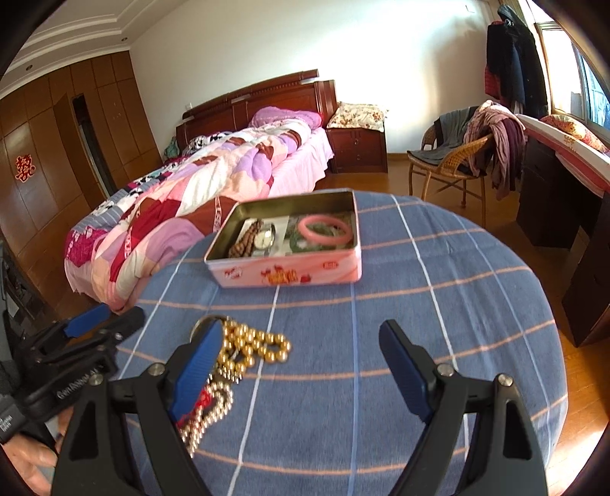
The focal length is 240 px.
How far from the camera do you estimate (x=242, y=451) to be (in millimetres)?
143

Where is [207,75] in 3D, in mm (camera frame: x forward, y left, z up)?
(1995, 1078, 2213)

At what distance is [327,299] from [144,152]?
369.5 cm

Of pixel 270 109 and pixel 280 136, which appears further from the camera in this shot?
pixel 270 109

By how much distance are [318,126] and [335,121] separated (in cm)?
16.3

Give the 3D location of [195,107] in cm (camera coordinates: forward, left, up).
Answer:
(226.0, 128.3, 191.9)

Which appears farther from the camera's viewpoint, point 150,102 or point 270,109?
point 150,102

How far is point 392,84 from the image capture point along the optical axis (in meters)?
1.639

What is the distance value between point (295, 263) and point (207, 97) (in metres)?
2.990

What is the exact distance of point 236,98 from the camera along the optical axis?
6.765 feet

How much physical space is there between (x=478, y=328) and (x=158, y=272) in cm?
46.3

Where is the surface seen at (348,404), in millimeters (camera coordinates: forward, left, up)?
(164, -42, -119)

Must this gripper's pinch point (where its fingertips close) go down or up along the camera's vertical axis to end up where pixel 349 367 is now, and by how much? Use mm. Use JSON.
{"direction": "down", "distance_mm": 60}

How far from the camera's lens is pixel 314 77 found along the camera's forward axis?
5.741 ft

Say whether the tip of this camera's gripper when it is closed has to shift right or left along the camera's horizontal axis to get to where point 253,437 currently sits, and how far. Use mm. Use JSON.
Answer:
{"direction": "left", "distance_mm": 39}

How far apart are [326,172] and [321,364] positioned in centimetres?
217.6

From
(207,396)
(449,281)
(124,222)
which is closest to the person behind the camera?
(207,396)

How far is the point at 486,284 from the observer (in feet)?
0.669

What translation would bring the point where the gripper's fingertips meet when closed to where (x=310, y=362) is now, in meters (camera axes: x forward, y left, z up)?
(0.075, -0.011, -0.059)

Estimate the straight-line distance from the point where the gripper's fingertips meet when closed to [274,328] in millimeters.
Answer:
124

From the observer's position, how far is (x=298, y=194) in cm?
36.5

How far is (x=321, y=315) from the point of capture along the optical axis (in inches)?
9.62

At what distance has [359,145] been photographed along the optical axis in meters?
1.862

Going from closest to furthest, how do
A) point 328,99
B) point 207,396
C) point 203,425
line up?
point 203,425 → point 207,396 → point 328,99

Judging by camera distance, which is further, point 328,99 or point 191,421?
point 328,99

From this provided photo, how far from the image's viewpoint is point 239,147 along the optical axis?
1.011 m

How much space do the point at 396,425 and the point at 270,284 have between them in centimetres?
21.6
